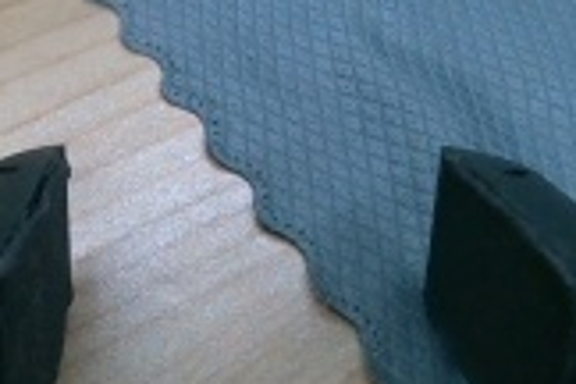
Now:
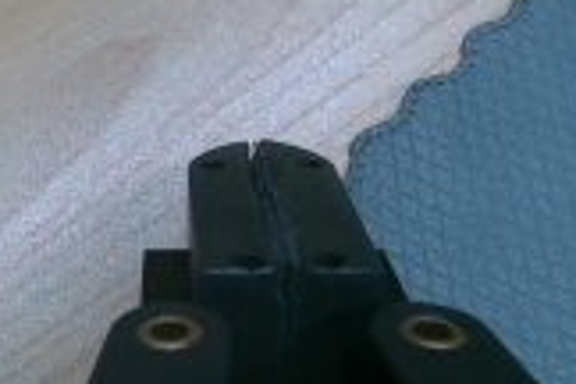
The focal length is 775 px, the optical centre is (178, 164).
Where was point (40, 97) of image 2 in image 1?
out of view
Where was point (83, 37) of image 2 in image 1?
out of view
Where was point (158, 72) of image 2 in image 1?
out of view
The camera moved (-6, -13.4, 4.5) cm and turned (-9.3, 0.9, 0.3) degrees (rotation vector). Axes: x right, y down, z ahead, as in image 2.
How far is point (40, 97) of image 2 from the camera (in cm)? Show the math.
Match in image 1: out of view, so can't triangulate
Depth ~ 12.2 cm
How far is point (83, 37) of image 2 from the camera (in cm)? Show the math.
Match in image 1: out of view, so can't triangulate
Depth ~ 12.6 cm
